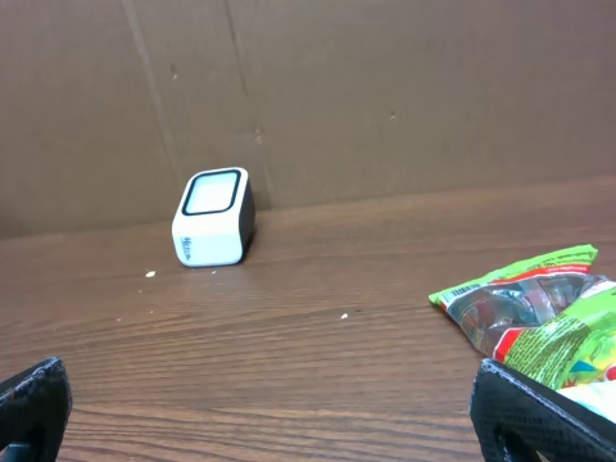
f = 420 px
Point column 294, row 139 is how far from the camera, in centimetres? Approximately 61 centimetres.
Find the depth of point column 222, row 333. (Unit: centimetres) Approximately 40 centimetres.
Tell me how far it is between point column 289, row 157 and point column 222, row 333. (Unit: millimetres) Approximately 308 millimetres.
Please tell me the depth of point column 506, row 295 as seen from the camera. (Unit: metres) Approximately 0.35 metres.
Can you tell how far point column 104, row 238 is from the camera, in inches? Approximately 26 inches.
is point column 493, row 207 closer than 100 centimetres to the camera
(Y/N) Y.
